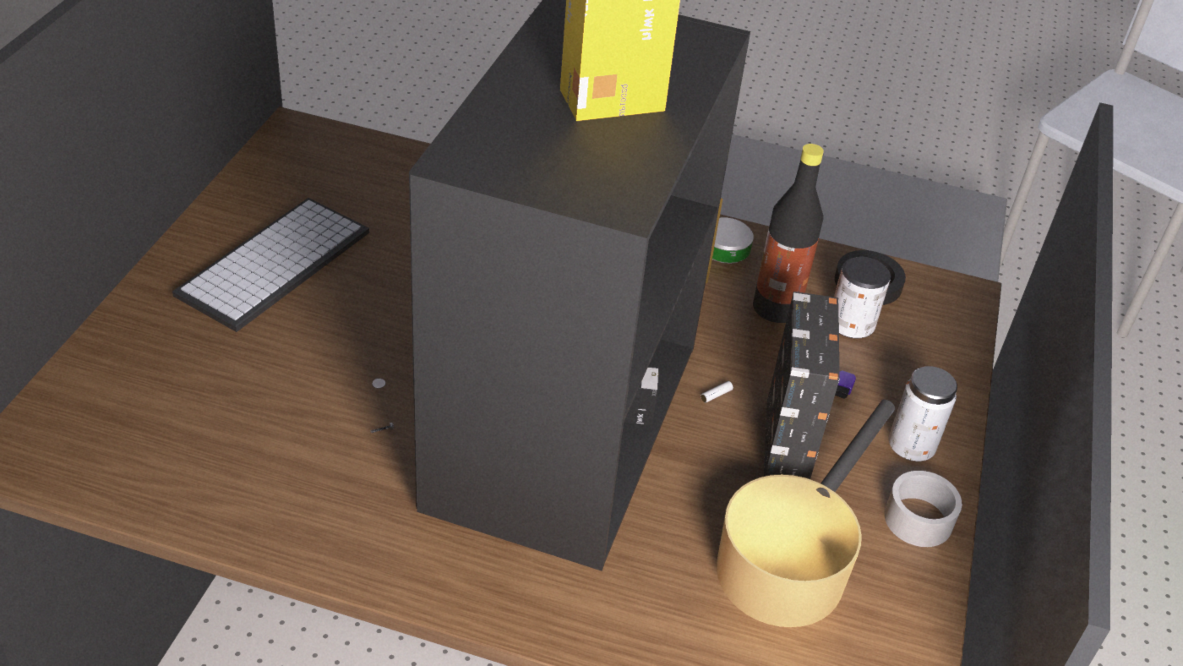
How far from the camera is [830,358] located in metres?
1.675

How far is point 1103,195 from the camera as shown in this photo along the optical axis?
174.8 centimetres

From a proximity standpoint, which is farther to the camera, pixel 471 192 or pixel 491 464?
pixel 491 464

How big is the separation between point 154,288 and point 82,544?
1.454ft

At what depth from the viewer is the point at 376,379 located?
1.883 meters

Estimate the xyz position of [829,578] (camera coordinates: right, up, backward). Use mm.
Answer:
(285, -294, -1567)

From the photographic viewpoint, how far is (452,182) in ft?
4.401

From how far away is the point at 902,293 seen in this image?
212.0 centimetres

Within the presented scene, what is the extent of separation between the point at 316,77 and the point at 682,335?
2.409m

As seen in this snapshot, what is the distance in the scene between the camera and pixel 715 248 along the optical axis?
212.4 cm

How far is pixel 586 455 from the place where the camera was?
153.5cm

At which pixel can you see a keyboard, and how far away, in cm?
(270,264), 202.7 cm

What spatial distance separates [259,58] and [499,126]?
98.5 cm

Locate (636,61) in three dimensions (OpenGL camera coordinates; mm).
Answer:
(49, 294, -1413)

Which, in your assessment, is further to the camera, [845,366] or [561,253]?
[845,366]

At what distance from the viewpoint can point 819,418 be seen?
1.703 m

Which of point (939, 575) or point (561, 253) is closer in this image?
point (561, 253)

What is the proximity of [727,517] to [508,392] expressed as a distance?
33.0cm
